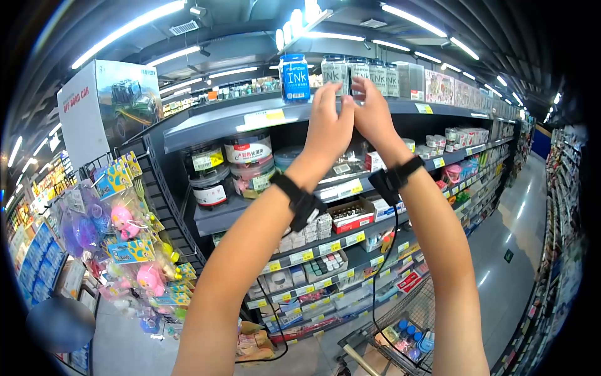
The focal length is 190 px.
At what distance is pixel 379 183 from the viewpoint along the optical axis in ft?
1.061

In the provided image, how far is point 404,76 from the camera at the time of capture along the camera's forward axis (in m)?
0.491

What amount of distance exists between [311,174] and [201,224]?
33.3cm

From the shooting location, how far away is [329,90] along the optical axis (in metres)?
0.296

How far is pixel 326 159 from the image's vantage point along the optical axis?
10.86 inches

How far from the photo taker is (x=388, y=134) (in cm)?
27.0

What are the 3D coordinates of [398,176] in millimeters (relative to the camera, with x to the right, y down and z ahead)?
(151, -20, 264)

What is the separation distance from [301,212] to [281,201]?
1.81 inches

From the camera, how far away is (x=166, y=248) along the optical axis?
357mm

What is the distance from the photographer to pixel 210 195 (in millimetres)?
446

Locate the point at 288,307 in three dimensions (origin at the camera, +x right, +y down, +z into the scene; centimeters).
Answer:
(-5.1, 60.6, 86.0)

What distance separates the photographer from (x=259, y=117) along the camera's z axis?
37.7 cm

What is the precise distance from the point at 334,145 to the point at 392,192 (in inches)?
5.29

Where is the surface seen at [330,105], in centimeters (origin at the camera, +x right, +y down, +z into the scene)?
(4.9, -13.1, 27.9)

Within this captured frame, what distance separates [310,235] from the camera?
2.159 feet
